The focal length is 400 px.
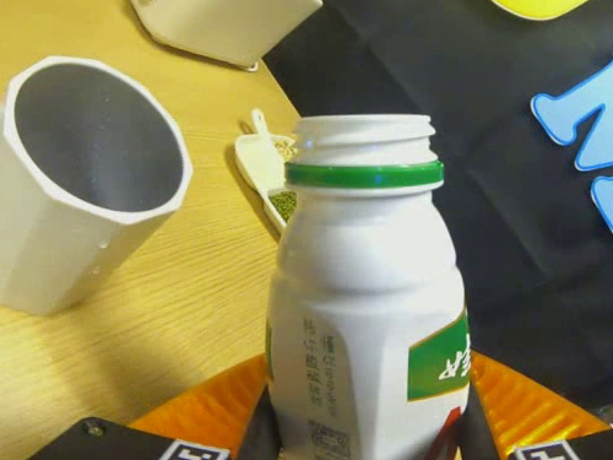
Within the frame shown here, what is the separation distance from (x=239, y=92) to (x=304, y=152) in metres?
0.455

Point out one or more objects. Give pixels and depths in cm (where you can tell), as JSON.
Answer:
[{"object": "small spoon", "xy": [267, 174], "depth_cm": 37.9}, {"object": "cup", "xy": [70, 185]}, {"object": "bottle", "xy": [365, 329], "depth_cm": 8.2}]

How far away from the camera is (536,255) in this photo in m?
0.605

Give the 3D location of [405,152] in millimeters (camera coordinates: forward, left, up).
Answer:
(82, -21, 19)

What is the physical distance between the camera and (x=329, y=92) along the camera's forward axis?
657 millimetres

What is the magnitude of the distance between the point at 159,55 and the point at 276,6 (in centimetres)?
14.9

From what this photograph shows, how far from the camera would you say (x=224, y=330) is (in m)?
0.235

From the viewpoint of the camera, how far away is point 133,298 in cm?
20.0

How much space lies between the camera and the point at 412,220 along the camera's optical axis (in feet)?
0.278

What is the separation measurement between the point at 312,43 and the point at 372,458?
71.0 cm

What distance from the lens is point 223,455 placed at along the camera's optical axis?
77 millimetres

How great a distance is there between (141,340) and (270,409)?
10.3 centimetres

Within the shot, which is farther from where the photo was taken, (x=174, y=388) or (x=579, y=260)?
(x=579, y=260)

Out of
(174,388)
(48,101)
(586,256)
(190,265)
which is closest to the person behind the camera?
(48,101)

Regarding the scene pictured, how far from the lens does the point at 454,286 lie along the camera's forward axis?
0.089 metres

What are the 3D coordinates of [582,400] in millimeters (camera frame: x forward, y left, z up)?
(640, -565, -445)

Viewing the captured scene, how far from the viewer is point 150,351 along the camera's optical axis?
0.185 m

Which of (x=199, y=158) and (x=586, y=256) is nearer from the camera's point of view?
(x=199, y=158)
